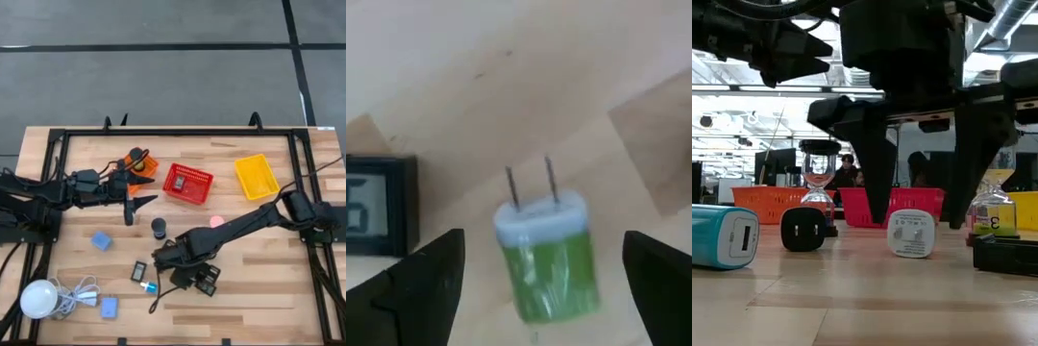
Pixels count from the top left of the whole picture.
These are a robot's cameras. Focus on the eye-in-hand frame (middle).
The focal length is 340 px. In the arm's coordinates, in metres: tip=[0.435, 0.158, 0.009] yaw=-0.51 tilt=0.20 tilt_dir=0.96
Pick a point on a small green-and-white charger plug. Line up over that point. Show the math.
Small green-and-white charger plug: pixel (549, 260)
Going straight down, the gripper lands at: (546, 244)
Offset right in the image ≈ -0.001 m
Offset up in the image ≈ 0.000 m
Image right, in the arm's axes = (cos(yaw), sin(yaw)) = (cos(-0.51), sin(-0.51)) = (0.873, -0.488)
Image up, in the arm's axes = (-sin(yaw), cos(yaw)) = (0.488, 0.873)
Move = offset right * image right + offset up * image up = -0.001 * (0.873, -0.488) + 0.000 * (0.488, 0.873) = (-0.001, 0.000) m
Target = tip + move = (0.435, 0.158) + (-0.001, 0.000) = (0.434, 0.158) m
Length of the move = sqrt((-0.001)^2 + 0.000^2) = 0.001 m
Lined up before the move (within 0.02 m)? 0.001 < 0.02, so yes
